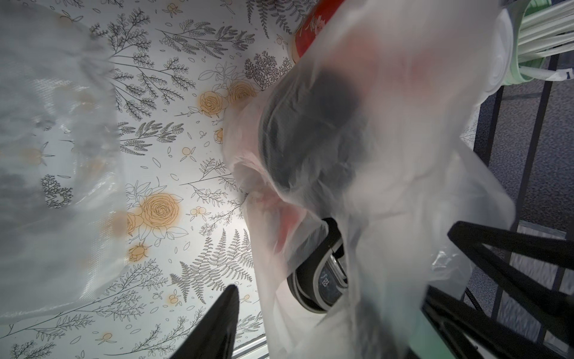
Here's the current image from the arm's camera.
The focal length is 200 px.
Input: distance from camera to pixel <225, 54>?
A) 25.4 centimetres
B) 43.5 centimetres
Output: A
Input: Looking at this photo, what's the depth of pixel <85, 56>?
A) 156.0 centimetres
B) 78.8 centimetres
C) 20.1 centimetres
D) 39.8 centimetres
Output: C
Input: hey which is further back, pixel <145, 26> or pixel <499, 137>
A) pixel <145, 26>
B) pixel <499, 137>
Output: B
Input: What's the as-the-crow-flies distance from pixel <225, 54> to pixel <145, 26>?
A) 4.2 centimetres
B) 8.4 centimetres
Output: B
